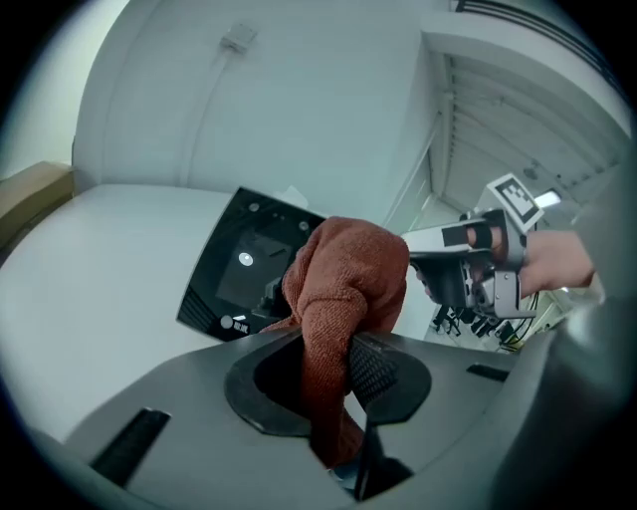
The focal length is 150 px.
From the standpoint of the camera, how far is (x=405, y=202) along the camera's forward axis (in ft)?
8.77

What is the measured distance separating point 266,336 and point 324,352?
1.35 inches

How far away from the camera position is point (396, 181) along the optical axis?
141.6cm

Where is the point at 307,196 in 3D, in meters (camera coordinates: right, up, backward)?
(-0.067, 0.291, -0.742)

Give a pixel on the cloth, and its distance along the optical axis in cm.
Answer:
(343, 279), 8.7 cm

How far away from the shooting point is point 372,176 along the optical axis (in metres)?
1.05

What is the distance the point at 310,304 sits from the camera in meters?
0.09

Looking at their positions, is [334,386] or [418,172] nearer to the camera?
[334,386]

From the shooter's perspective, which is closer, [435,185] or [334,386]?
[334,386]

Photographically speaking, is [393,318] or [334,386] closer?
[334,386]

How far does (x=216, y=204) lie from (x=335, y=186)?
2.203 feet

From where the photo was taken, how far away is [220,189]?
455mm

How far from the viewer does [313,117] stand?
1.626 feet

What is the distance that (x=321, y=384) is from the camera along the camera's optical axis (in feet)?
0.24

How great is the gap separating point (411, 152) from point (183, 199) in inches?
75.72

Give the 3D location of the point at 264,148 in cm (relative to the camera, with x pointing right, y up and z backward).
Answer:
(-20.5, 38.4, -46.9)

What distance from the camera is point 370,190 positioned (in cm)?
114.5

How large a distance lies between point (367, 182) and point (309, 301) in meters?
1.17
